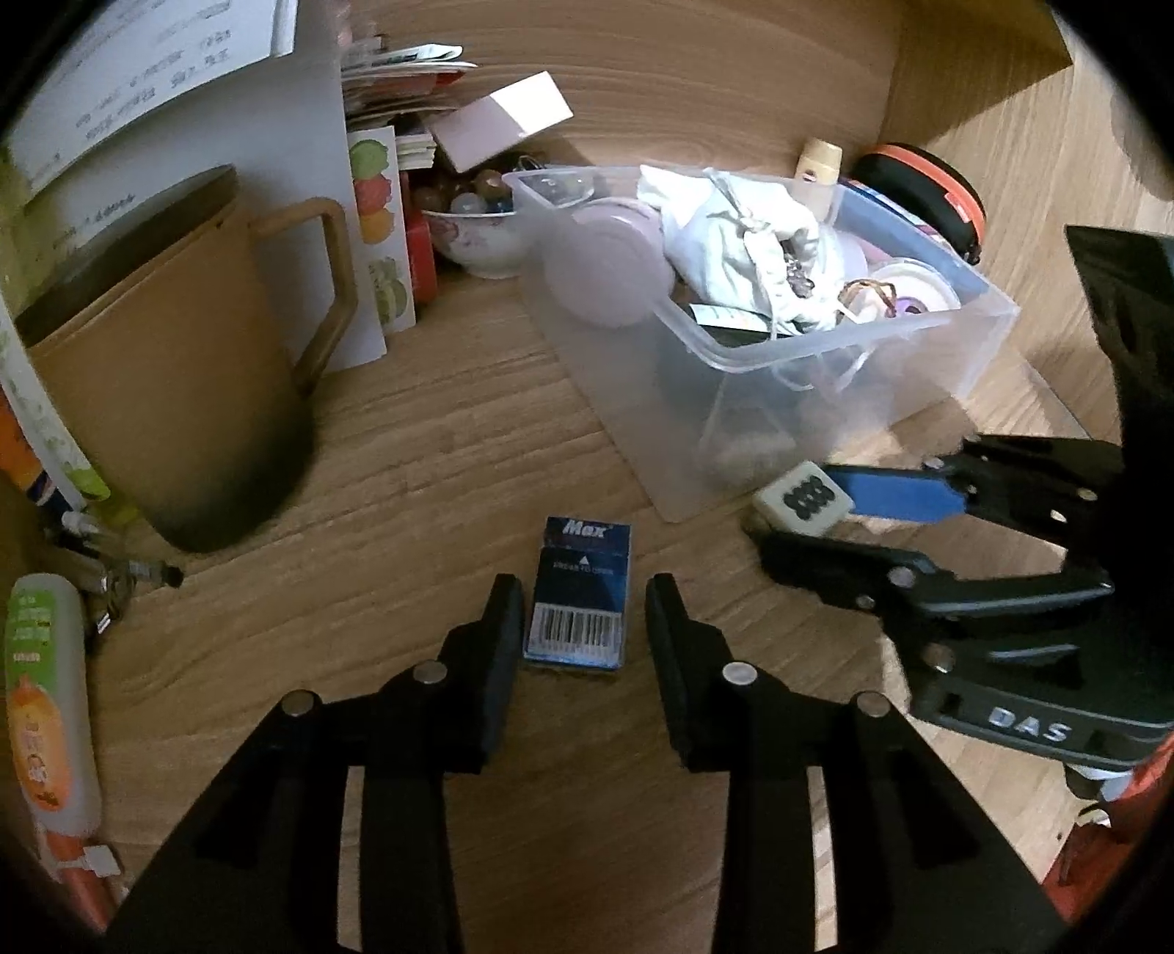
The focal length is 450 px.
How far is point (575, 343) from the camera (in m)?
0.173
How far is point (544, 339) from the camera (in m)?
0.210
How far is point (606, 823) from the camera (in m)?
0.091
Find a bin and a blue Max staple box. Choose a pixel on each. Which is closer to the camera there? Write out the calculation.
Bin: pixel (844, 346), depth ≈ 10.1 cm
Blue Max staple box: pixel (582, 593), depth ≈ 12.4 cm
Comparison: 10.1 < 12.4
Closer: bin
